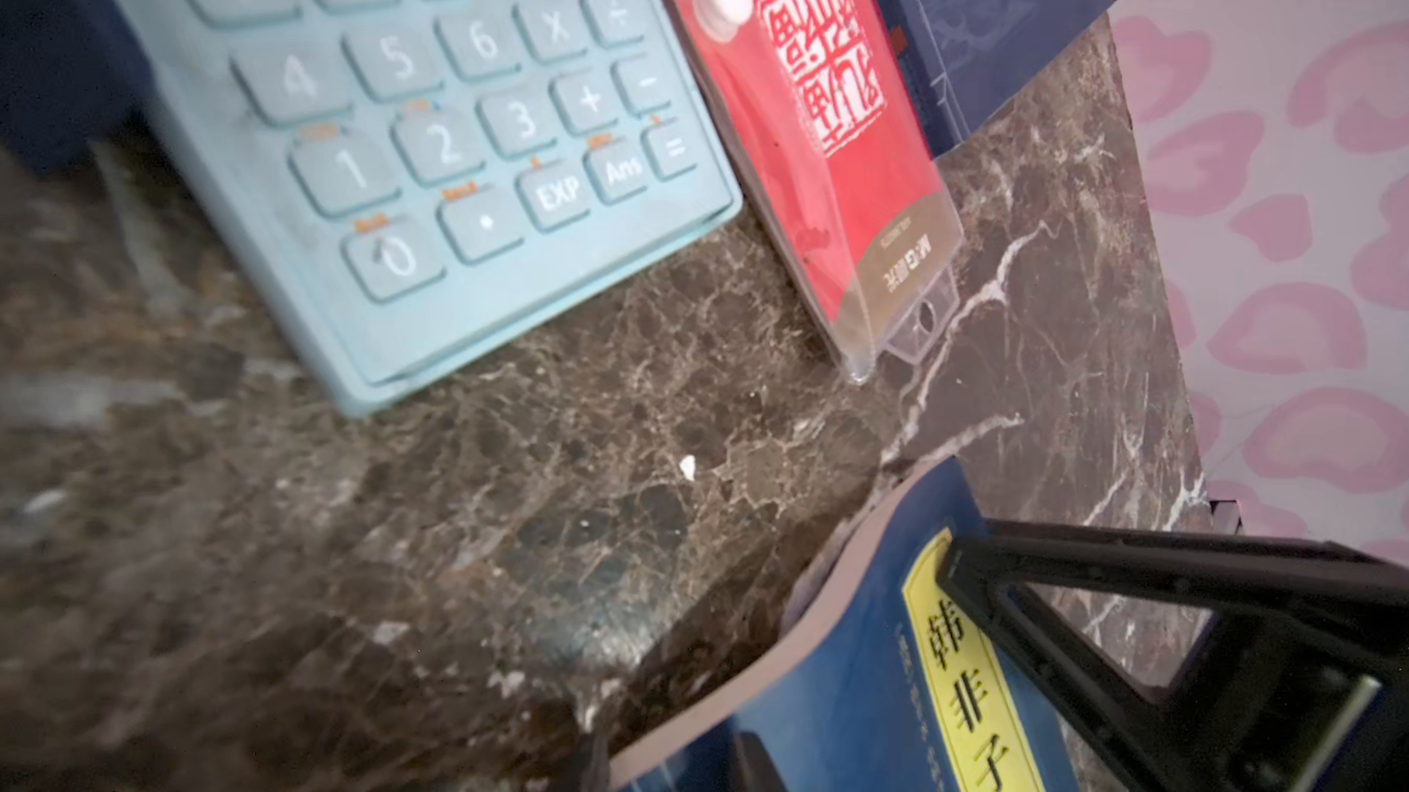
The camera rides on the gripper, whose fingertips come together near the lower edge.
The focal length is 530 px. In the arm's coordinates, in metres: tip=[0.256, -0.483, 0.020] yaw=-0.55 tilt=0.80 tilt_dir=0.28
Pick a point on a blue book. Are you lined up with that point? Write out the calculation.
Blue book: at (910, 735)
Where the gripper would land, going straight down: (660, 767)
Error right in the image ≈ 0.069 m
Error up in the image ≈ -0.008 m (measured parallel to the ground, though from here the point appears above the landing spot)
Image right, in the arm's axes = (cos(yaw), sin(yaw)) = (cos(-0.55), sin(-0.55)) = (0.853, -0.523)
Image up, in the arm's axes = (-sin(yaw), cos(yaw)) = (0.523, 0.853)
Move = error right · image right + error up · image up = 0.069 · (0.853, -0.523) + (-0.008) · (0.523, 0.853) = (0.055, -0.043) m
New position = tip + move = (0.256, -0.483) + (0.055, -0.043) = (0.311, -0.526) m
Length of the move = √(0.055² + (-0.043)²) = 0.070 m
Lined up (within 0.02 m)? 0.070 ≥ 0.02, so no
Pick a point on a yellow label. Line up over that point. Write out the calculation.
Yellow label: at (995, 766)
Where the gripper would land, going straight down: (660, 767)
Error right in the image ≈ 0.108 m
Error up in the image ≈ -0.024 m
Image right, in the arm's axes = (cos(yaw), sin(yaw)) = (cos(-0.55), sin(-0.55)) = (0.853, -0.523)
Image up, in the arm's axes = (-sin(yaw), cos(yaw)) = (0.523, 0.853)
Move = error right · image right + error up · image up = 0.108 · (0.853, -0.523) + (-0.024) · (0.523, 0.853) = (0.080, -0.077) m
New position = tip + move = (0.256, -0.483) + (0.080, -0.077) = (0.336, -0.560) m
Length of the move = √(0.080² + (-0.077)²) = 0.111 m
Lined up before moving (within 0.02 m)? 0.111 ≥ 0.02, so no
